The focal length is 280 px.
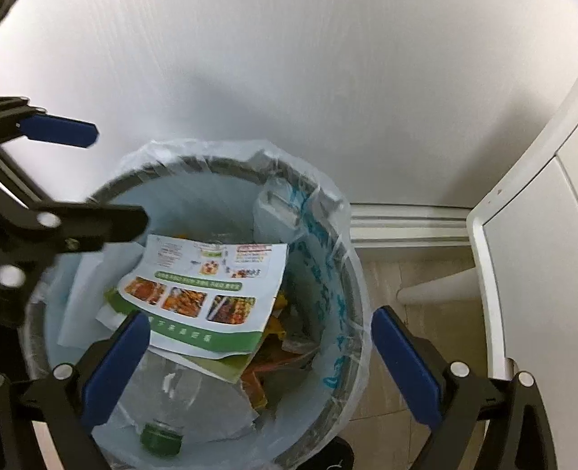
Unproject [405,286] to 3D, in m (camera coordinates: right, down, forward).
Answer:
(0.233, 0.101, 0.512)

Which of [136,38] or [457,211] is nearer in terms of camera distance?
[136,38]

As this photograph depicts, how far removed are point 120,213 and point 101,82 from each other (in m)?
0.25

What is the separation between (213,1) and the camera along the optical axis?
0.17m

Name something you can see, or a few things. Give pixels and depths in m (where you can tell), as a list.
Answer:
- food flyer (213, 286)
- wooden floor (411, 268): 0.537 m
- green cap (161, 438)

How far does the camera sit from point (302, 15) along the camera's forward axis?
193 mm

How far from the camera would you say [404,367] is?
0.08 meters

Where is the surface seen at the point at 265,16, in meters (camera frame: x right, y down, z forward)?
(-0.016, -0.197, 0.193)

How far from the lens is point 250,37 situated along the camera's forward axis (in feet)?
0.70

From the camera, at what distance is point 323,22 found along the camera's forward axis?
200 mm

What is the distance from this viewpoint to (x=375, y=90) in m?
0.28

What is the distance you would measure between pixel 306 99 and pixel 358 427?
20.99 inches

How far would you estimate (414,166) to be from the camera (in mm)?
404

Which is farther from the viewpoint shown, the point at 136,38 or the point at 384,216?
the point at 384,216

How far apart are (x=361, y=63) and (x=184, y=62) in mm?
183

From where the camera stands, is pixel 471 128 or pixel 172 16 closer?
pixel 172 16

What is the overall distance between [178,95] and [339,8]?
20.1cm

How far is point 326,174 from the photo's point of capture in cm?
42.4
